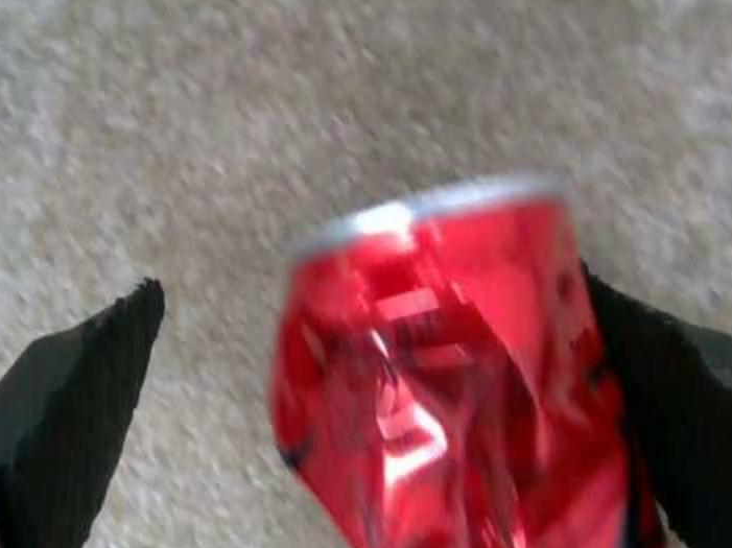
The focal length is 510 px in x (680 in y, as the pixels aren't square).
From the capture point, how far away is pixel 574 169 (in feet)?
0.40

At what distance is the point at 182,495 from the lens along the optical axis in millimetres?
140

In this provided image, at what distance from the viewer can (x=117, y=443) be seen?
9.8cm

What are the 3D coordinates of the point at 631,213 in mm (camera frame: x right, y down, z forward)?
(61, -10, 122)

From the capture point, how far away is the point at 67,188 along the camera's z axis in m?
0.13

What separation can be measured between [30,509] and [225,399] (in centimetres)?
6.8

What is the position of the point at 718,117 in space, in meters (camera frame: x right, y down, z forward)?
(0.077, -0.026, 0.118)

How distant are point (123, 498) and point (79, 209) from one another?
0.06 metres

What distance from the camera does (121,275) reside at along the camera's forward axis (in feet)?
0.44

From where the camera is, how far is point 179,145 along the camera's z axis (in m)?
0.13

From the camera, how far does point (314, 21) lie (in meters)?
0.12

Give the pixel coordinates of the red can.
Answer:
(466, 404)

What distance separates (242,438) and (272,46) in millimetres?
77

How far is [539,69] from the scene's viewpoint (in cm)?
12.0

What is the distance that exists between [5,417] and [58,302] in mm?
73
